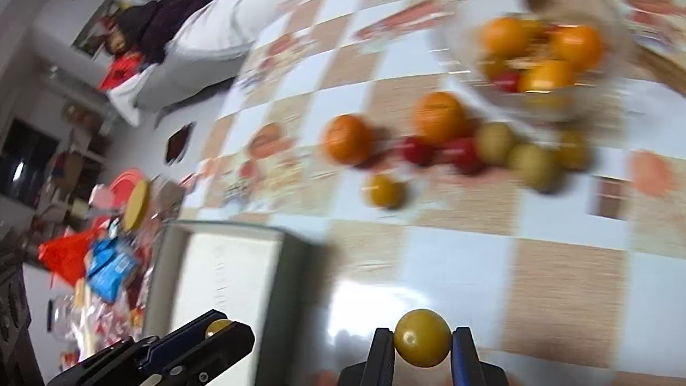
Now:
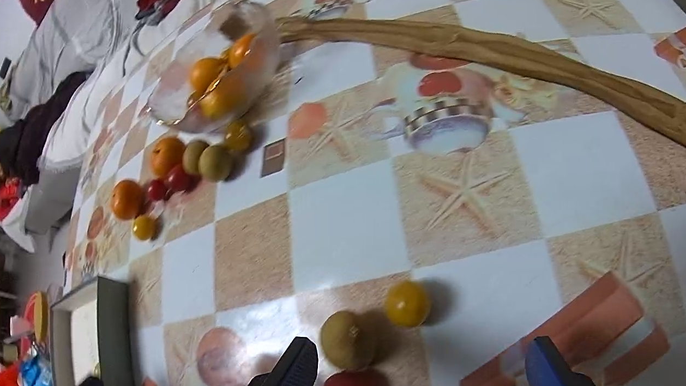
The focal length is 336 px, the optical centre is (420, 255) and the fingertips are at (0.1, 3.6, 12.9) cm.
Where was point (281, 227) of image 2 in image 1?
[611, 288]
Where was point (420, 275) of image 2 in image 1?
out of view
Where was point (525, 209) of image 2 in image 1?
out of view
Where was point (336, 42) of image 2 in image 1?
[670, 89]
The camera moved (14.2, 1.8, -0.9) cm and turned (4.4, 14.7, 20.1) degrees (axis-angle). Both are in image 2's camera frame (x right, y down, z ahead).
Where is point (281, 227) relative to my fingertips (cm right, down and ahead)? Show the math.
Match in image 1: (611, 288)
Lens distortion: too large to triangulate
Estimated depth ≈ 18.4 cm
Right of the camera ≈ -8.1 cm
Down from the camera ≈ -1.6 cm
From the fingertips = (right, down, depth) - fingertips = (-8.1, -1.6, 18.4) - (0.1, 3.6, 12.9) = (-8.2, -5.2, 5.5) cm
Between the fingers? no
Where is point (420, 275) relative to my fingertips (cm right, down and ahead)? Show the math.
Match in image 1: out of view, so can't triangulate
Estimated depth ≈ 16.0 cm
Right of the camera = (x - centre x) × depth / focal length = (420 - 420) × 16.0 / 336 = 0.0 cm
Down from the camera = (y - centre y) × depth / focal length = (275 - 255) × 16.0 / 336 = 1.0 cm
From the fingertips = (right, down, depth) - fingertips = (0.0, 1.0, 16.0) - (0.1, 3.6, 12.9) = (-0.1, -2.6, 3.1) cm
Between the fingers? no
